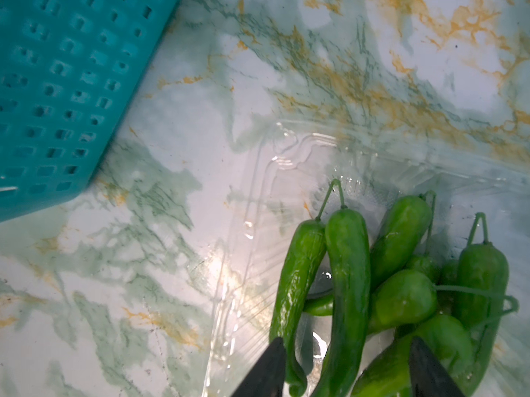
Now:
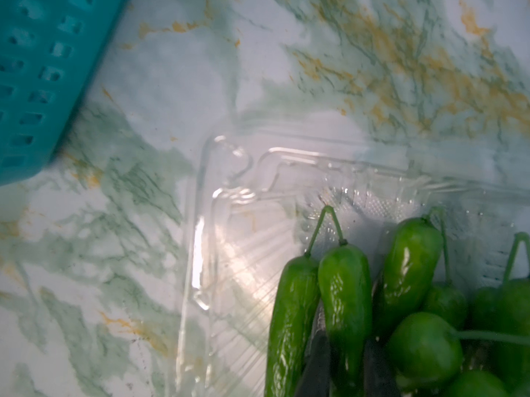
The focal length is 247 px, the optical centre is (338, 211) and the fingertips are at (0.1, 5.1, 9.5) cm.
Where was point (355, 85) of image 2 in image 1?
[320, 113]
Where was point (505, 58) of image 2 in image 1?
[426, 88]
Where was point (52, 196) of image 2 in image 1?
[86, 214]
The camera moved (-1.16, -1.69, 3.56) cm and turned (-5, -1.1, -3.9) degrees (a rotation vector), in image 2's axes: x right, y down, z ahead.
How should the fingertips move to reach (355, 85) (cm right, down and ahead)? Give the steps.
Same point in image 1: (320, 113)
Lens distortion: small
With the camera's turn undone = (320, 113) rotated by (5, 1.1, 3.9) degrees = (332, 86)
Disparity in x = 332 - 355 = -23 px
Pixels from centre = 332 - 338 = -6 px
Depth = (focal length × move right - pixels from centre × move ahead) / disparity = (247 × (-1.16) - (-6) × 3.56) / (-23) = (-286.52 - (-21.36)) / (-23) = -265.16 / (-23) = 11.5 cm
Right of the camera ≈ 0.8 cm
Down from the camera ≈ -5.5 cm
From the fingertips = (right, down, depth) - fingertips = (0.8, -5.5, 11.5) - (0.1, 5.1, 9.5) = (0.7, -10.6, 2.0) cm
Is that point where the fingertips would close? no
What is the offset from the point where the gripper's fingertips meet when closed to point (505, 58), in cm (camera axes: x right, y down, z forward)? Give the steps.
Same point in image 1: (426, 88)
Lens distortion: small
With the camera's turn undone = (426, 88) rotated by (5, 1.1, 3.9) degrees = (445, 66)
Disparity in x = 445 - 505 = -60 px
Pixels from centre = 445 - 338 = 107 px
Depth = (focal length × move right - pixels from centre × move ahead) / disparity = (247 × (-1.16) - 107 × 3.56) / (-60) = (-286.52 - 380.92) / (-60) = -667.44 / (-60) = 11.1 cm
Right of the camera ≈ 7.5 cm
Down from the camera ≈ -6.4 cm
From the fingertips = (right, down, depth) - fingertips = (7.5, -6.4, 11.1) - (0.1, 5.1, 9.5) = (7.4, -11.5, 1.6) cm
Is that point where the fingertips would close? no
